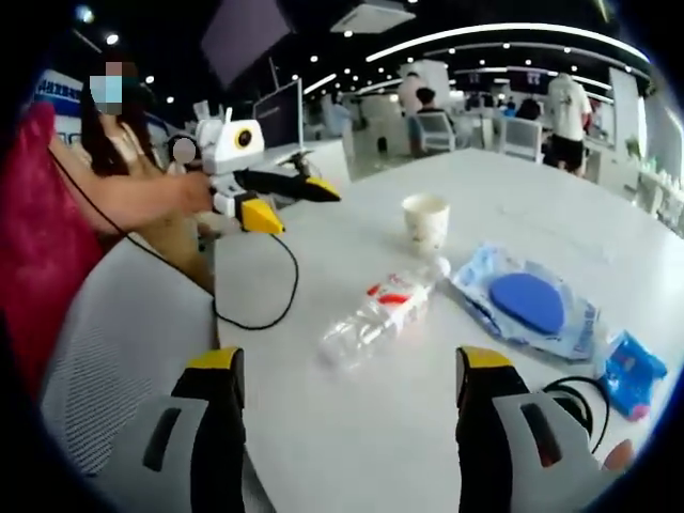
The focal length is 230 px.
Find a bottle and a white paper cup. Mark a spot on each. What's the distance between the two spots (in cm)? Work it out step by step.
Bottle: at (395, 304), depth ≈ 20.7 cm
White paper cup: at (429, 223), depth ≈ 29.2 cm
Difference in the image plane ≈ 10.9 cm
Depth difference = 29.2 - 20.7 = 8.5 cm
Straight-line distance = √(difference in the image plane² + depth difference²) = √(10.9² + 8.5²) = 13.8 cm
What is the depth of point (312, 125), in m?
4.621
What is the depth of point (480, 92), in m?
2.204
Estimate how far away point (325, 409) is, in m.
0.176
